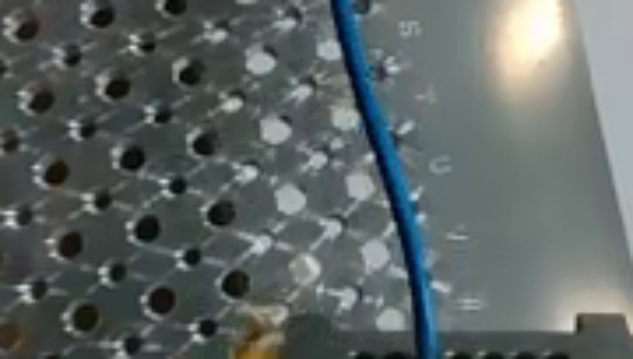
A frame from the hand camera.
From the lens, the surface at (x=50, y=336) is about 11.3 inches away.
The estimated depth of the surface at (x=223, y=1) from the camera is 11.8 inches.
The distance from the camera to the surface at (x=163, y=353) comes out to 11.3 inches.
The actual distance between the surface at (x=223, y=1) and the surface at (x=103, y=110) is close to 1.7 inches.
